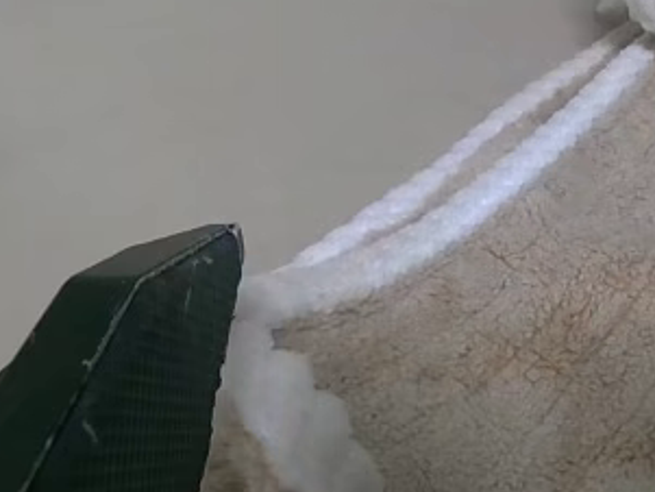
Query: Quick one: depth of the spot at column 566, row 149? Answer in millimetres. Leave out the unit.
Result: 209
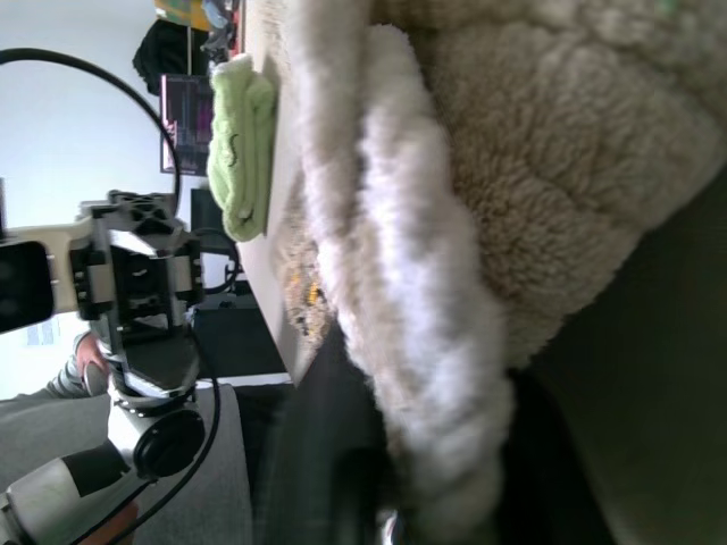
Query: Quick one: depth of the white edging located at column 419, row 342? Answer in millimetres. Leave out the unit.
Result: 56
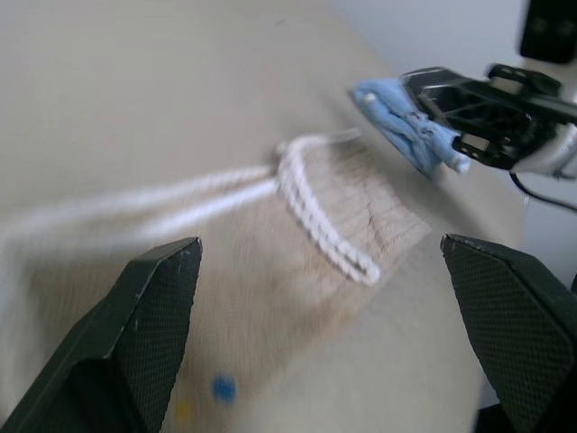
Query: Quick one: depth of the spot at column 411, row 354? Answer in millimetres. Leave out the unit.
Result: 233
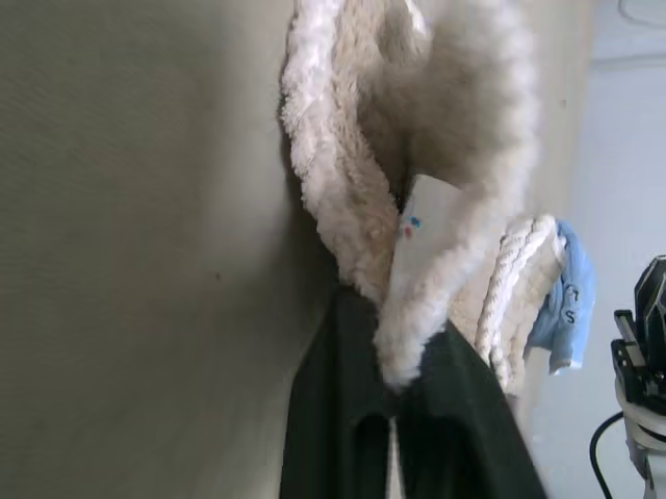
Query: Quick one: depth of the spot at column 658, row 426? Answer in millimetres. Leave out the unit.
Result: 274
